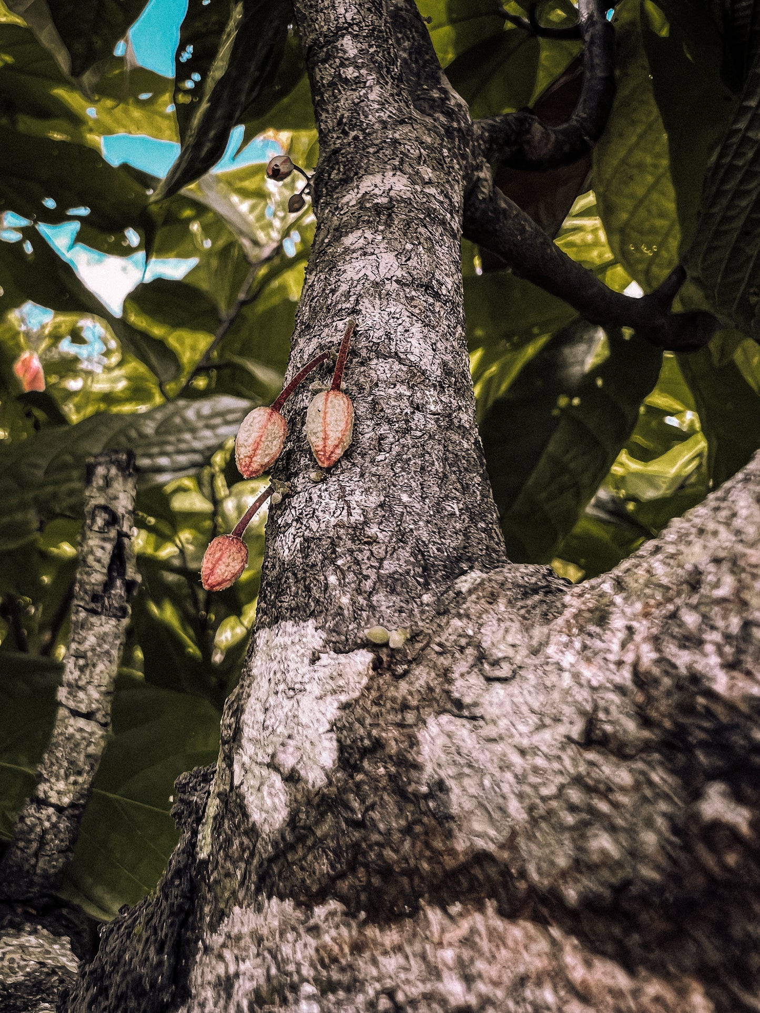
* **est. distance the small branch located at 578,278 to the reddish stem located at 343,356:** 7.0 centimeters
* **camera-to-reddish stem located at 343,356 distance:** 9.4 centimeters
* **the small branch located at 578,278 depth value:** 15.2 centimeters
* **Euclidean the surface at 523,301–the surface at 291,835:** 14.8 centimeters
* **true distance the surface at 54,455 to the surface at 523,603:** 9.3 centimeters
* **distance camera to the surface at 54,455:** 14.8 centimeters
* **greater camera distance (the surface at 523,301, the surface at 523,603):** the surface at 523,301
